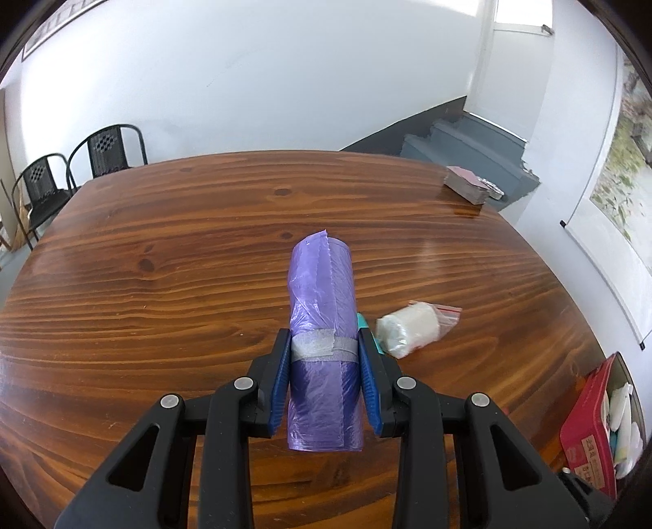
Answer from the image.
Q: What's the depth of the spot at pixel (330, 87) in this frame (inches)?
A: The depth is 50.5 in.
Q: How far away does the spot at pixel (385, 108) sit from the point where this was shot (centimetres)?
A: Around 143.1 cm.
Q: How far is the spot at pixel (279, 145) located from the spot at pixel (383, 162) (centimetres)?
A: Close to 123.9 cm.
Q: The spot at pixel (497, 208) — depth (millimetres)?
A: 1053 mm or so.
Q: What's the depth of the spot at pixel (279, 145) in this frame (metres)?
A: Maybe 1.518 m.
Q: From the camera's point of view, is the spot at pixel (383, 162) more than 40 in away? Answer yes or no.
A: No.
